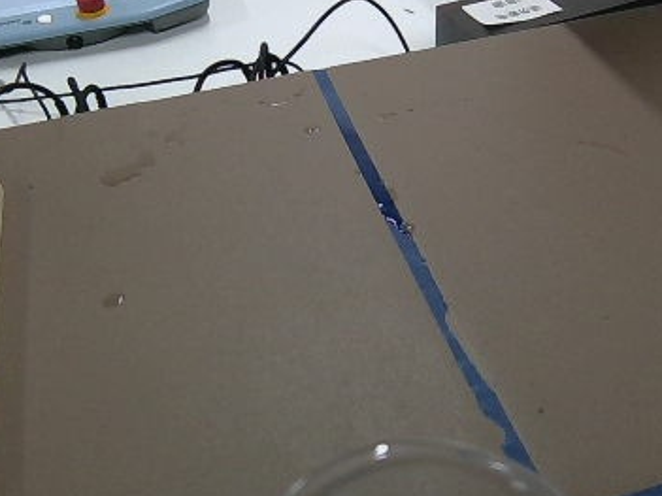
Say how far the spot at pixel (515, 297) is from the spot at pixel (38, 327). Give it in cm. Roughly is fine. 26 cm
Depth reading at the spot at pixel (38, 327) in cm? Roughly is fine. 48 cm
distance camera the spot at pixel (659, 42)
Give it in cm. Roughly is fine. 67 cm
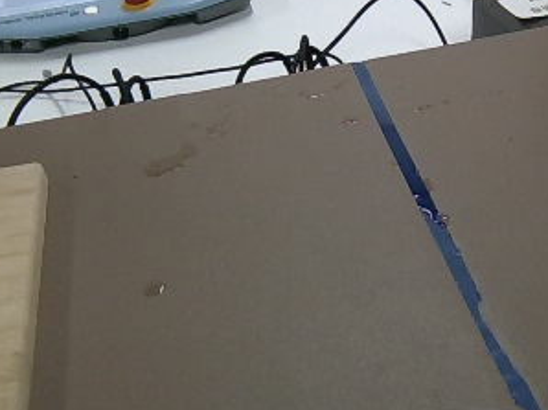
Say how far the spot at pixel (188, 81) is from the spot at pixel (319, 359). Give it in cm. Roughly is fine. 48 cm
Depth reading at the spot at pixel (355, 247) in cm? Roughly is fine. 51 cm
distance camera the spot at pixel (26, 335)
Give it in cm. Roughly is fine. 47 cm
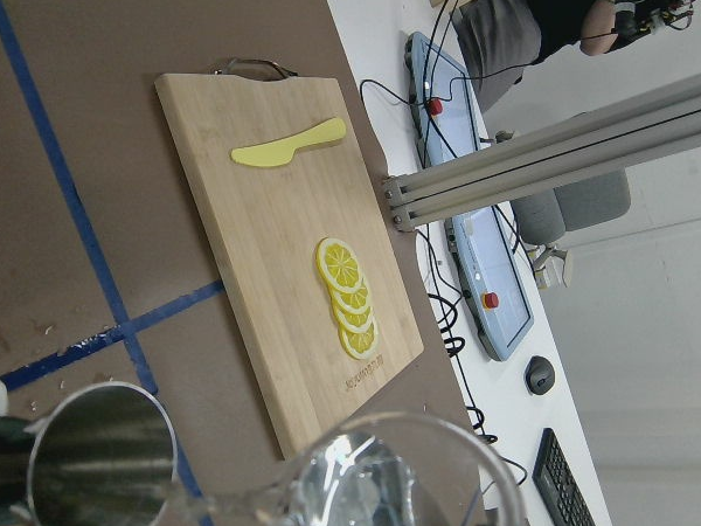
Say how far the spot at pixel (98, 341) is from the spot at pixel (681, 241). Give it in cm. Roughly is fine. 242 cm
Depth reading at the spot at pixel (291, 247) in cm? Roughly is fine. 49 cm
distance camera the spot at pixel (384, 206)
Give it in cm. Roughly is fine. 65 cm
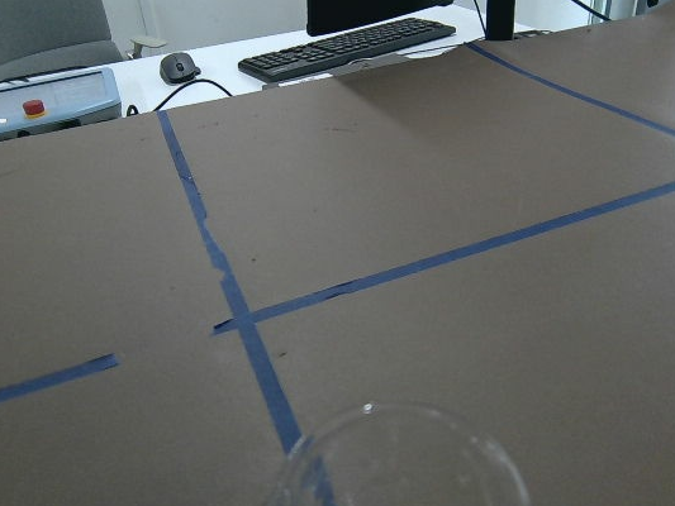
Say how far the spot at pixel (233, 153) is from the spot at pixel (58, 368). Give it in cm. Roughly is fine. 28 cm
Depth reading at the spot at pixel (331, 230) in cm? Roughly is fine. 42 cm
distance camera the spot at pixel (58, 368)
Give it in cm. Roughly is fine. 32 cm
